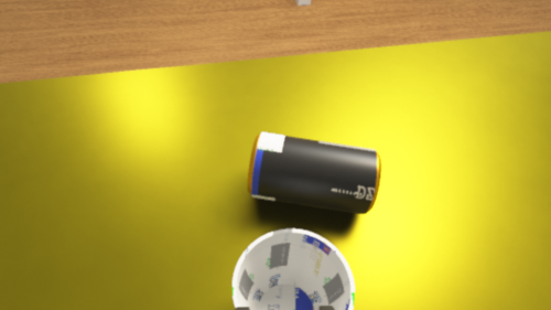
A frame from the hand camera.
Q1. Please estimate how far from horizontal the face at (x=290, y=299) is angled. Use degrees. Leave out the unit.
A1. 0

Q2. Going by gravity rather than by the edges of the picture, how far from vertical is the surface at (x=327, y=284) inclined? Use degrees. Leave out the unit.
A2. 14

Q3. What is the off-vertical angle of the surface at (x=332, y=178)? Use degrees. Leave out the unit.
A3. 48

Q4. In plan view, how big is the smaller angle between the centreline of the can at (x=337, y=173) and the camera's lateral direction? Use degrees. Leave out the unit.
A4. 9

